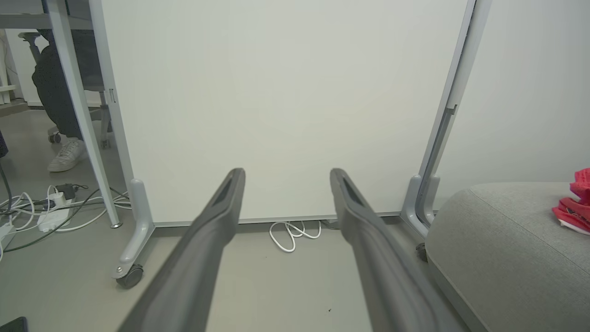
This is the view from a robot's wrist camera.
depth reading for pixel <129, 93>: 59.2 cm.
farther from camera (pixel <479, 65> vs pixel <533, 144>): Pixel <533, 144>.
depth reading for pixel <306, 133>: 71.2 cm.
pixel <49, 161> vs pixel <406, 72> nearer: Pixel <406, 72>.
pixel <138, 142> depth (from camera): 64.8 cm.
